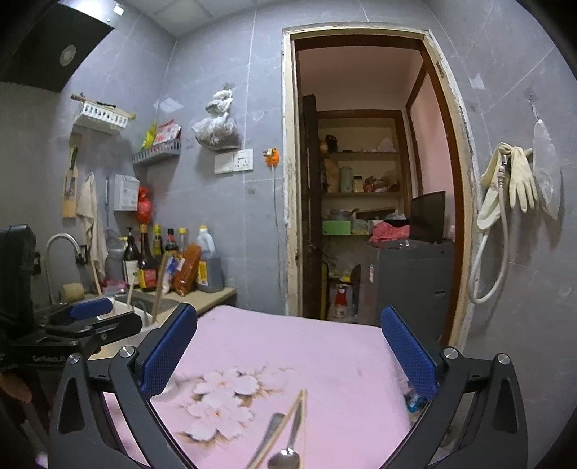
1. Please report the distance between the lens and the spot at column 461, row 147. (in inches)
That's 24.2 in.
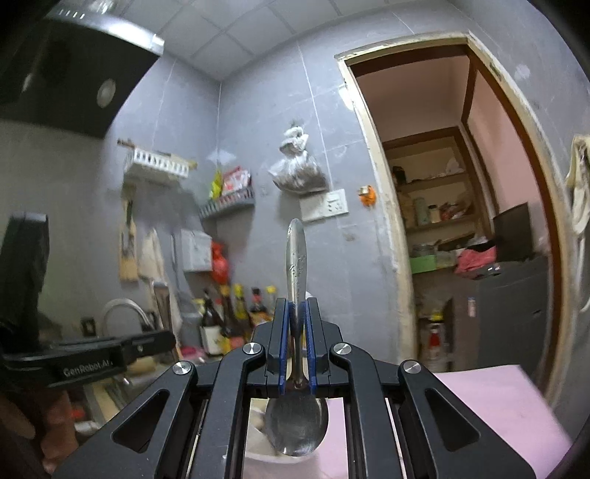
2. Please report the distance between the lens and the spot at column 473, row 213. (in inches)
That's 58.7 in.
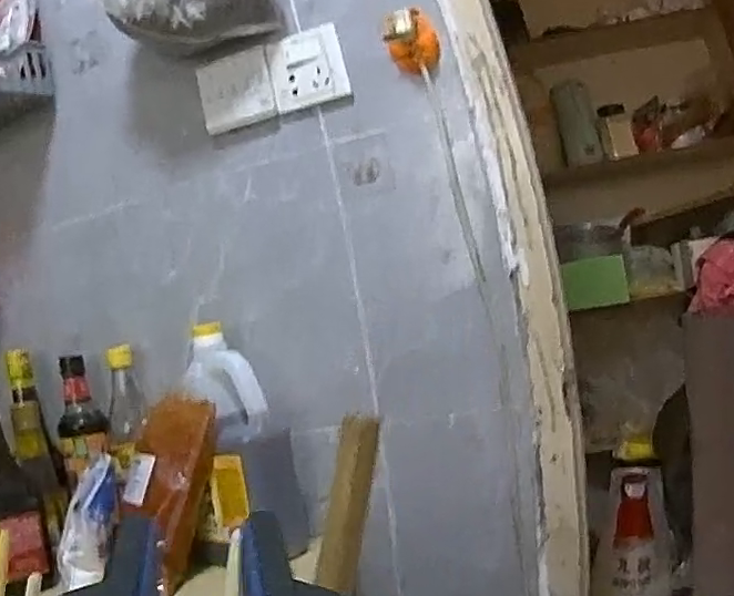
3. Please report the distance between the lens and the spot at column 553, row 283. (in inches)
That's 27.3 in.
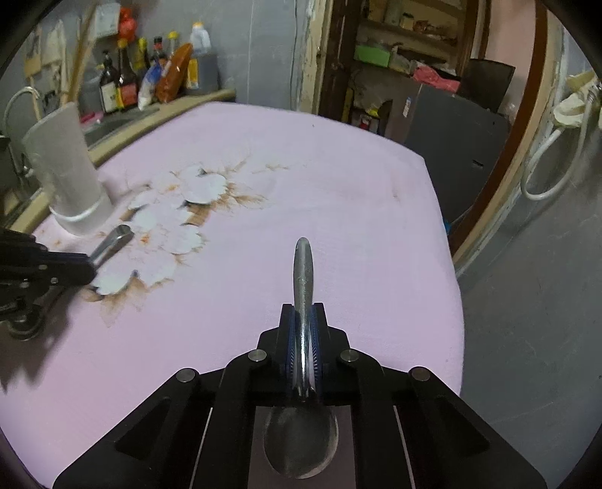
4. Please report the distance between the lens and the spot at column 295, row 155. (in inches)
That's 10.7 in.
